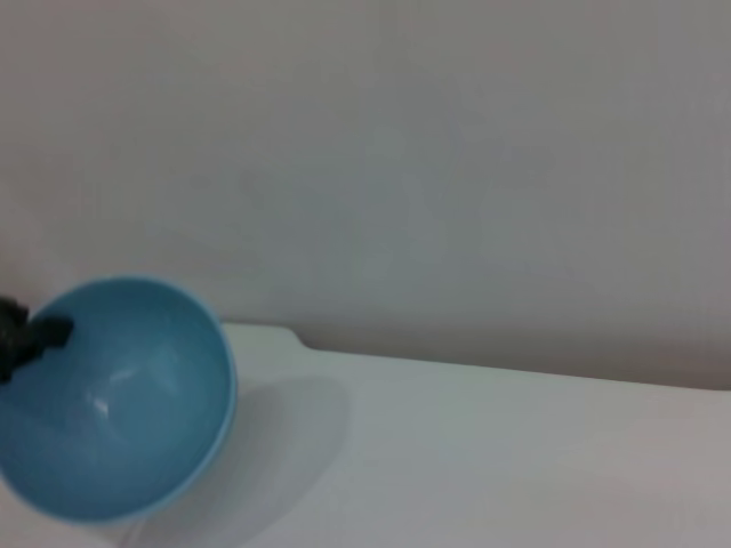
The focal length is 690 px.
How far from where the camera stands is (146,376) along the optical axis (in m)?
0.434

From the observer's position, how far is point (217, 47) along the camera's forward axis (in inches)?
17.61

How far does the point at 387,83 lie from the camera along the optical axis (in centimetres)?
39.7

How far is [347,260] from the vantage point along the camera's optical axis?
0.519m

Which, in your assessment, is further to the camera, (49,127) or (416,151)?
(49,127)

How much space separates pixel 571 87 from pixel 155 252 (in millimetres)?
425

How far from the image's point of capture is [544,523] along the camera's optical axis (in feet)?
1.165

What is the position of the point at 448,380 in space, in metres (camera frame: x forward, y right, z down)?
(0.473, 0.051, 0.072)

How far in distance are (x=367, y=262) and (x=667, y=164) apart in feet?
0.743

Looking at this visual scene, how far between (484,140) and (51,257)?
0.526 m

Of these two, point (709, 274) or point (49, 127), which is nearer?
point (709, 274)

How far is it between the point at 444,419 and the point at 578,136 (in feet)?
0.635

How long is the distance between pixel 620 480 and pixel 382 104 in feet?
0.804

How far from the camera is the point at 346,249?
1.679 ft

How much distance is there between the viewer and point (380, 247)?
49.2 centimetres

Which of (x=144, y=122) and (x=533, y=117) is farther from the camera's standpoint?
(x=144, y=122)

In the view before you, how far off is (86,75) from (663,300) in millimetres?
436

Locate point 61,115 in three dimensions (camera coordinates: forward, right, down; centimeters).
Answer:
(56.9, -25.4, -13.0)

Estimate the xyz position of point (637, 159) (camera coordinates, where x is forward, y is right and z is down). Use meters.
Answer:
(0.352, 0.134, -0.059)

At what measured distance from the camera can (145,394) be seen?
0.431m

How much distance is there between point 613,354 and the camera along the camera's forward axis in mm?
452
